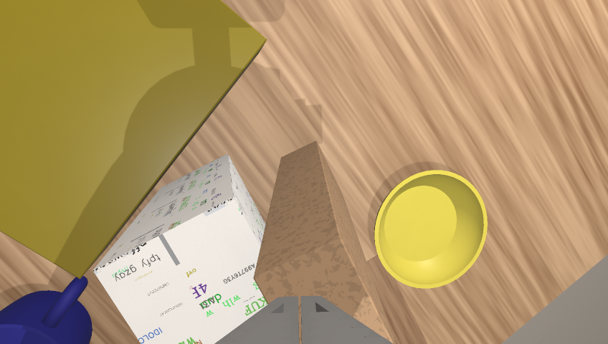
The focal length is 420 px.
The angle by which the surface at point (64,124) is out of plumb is 90 deg.
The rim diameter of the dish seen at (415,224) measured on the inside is 0.09 metres.
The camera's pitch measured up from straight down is 13 deg.
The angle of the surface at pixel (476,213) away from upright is 26 deg.
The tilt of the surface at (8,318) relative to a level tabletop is 89 deg.
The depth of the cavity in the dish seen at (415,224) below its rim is 0.02 metres.
